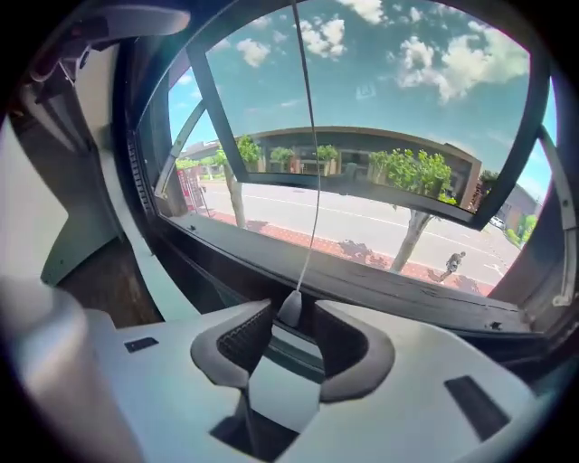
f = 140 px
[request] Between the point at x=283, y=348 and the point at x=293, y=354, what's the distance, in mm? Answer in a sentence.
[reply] The distance of the point at x=283, y=348 from the point at x=293, y=354 is about 71 millimetres.
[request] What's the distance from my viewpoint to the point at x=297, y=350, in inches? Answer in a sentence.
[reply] In this image, the depth of the point at x=297, y=350 is roughly 26 inches.
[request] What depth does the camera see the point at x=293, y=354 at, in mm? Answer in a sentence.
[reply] From the viewpoint of this photo, the point at x=293, y=354 is 645 millimetres away.
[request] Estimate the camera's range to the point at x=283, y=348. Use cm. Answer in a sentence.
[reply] In this image, the depth of the point at x=283, y=348 is roughly 68 centimetres.
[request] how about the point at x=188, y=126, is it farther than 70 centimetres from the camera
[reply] no
